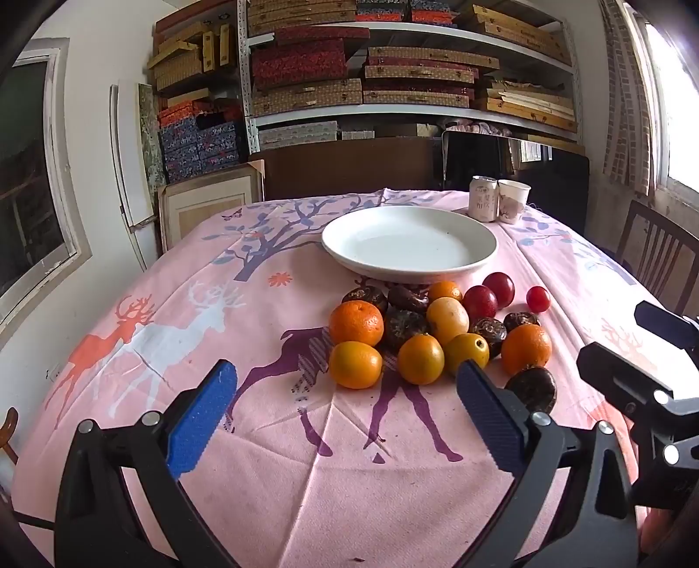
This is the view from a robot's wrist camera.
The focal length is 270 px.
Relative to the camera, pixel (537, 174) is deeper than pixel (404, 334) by 80.9 cm.
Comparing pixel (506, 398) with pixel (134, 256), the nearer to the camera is pixel (506, 398).
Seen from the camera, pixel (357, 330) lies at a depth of 21.0 cm.
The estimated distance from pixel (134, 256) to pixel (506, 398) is 156.2 cm.
